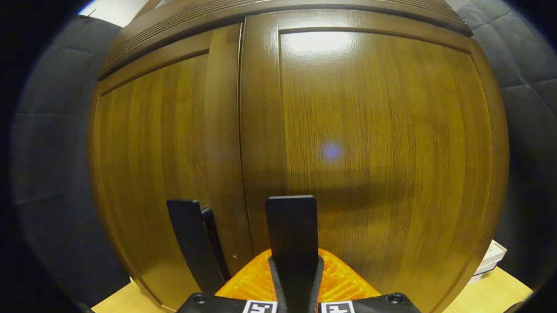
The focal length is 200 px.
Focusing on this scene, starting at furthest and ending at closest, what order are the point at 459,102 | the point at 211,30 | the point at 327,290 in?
1. the point at 211,30
2. the point at 459,102
3. the point at 327,290

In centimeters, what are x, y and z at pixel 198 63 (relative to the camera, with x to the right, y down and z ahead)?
(-8.0, -10.2, 15.9)

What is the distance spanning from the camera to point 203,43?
158 millimetres

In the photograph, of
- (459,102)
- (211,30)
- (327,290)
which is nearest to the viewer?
(327,290)

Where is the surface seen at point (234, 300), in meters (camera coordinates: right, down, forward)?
(-0.023, 0.073, 0.064)

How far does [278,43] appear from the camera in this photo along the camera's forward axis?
14.2 centimetres

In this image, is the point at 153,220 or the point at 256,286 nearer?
the point at 256,286

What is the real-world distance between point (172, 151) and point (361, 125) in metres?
0.17

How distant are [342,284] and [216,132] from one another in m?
0.15

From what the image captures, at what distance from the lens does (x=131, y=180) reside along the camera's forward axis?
0.587 ft

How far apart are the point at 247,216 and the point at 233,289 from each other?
0.08m

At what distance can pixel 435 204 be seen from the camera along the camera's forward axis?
12.1cm

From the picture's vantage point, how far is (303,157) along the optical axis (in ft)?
0.47

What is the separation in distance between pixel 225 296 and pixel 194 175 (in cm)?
11.8

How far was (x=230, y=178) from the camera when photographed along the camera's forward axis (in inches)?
6.01

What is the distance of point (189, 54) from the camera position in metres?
0.16

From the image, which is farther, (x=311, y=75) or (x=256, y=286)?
(x=311, y=75)

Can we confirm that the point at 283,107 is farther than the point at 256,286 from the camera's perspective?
Yes

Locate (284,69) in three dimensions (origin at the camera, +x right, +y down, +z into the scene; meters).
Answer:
(0.003, -0.079, 0.142)

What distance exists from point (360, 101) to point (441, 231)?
15.3 centimetres

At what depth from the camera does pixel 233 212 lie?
153mm

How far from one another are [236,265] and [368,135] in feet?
0.56

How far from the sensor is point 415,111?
4.87 inches
